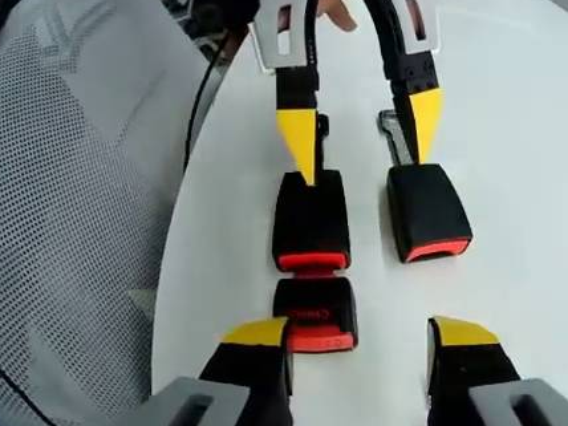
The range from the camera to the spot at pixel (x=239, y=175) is 0.25 m.
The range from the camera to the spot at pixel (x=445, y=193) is 0.17 m.
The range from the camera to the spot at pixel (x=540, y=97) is 0.24 m.
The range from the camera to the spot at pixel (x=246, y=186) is 0.24 m.
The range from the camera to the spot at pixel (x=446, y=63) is 0.29 m.
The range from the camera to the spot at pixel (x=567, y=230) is 0.16 m.
